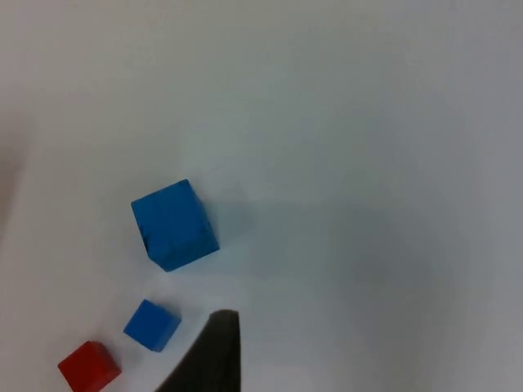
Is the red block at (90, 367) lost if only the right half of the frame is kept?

yes

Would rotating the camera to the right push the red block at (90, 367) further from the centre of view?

yes

